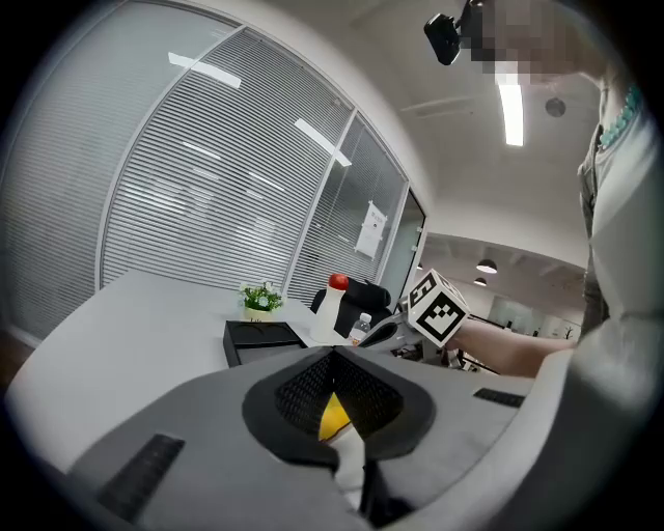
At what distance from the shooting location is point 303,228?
103.4 centimetres

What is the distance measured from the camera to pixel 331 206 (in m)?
1.170

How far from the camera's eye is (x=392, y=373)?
2.51 inches

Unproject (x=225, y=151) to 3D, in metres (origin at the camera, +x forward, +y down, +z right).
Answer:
(0.634, -0.620, -0.587)

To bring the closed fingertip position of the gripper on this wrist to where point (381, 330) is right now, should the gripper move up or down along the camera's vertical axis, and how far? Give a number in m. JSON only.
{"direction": "down", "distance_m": 0.068}

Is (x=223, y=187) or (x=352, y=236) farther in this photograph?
(x=352, y=236)

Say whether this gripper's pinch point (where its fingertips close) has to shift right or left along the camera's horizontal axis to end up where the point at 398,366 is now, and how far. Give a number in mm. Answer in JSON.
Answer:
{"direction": "right", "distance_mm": 27}

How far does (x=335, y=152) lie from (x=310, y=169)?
0.268 meters

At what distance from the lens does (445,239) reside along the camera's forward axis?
2446 millimetres

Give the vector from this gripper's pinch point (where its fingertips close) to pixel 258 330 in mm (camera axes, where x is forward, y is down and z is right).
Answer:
(308, 137, -230)

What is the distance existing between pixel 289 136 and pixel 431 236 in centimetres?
280.5

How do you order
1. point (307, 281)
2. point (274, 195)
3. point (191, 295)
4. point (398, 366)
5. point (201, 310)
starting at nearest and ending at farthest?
point (398, 366)
point (201, 310)
point (191, 295)
point (274, 195)
point (307, 281)

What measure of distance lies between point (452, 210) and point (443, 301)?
304.3cm

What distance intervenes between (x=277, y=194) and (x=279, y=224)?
18.8 centimetres

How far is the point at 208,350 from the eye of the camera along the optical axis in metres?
0.332

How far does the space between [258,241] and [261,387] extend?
953 mm

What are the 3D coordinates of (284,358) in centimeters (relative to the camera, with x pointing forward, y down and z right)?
(8.3, 5.5, -2.9)

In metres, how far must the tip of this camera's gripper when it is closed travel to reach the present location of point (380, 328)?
0.197

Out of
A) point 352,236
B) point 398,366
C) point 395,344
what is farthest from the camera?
point 352,236

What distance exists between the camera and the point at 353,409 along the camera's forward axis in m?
0.076

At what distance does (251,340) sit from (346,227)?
113.7 cm

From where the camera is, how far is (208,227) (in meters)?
0.688

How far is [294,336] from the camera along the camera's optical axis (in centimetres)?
46.2

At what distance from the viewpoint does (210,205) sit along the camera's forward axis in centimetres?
66.9

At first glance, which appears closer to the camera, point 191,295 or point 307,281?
point 191,295

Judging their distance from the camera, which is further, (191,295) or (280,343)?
(191,295)

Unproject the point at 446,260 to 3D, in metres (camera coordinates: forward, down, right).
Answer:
(4.026, -0.154, 3.313)
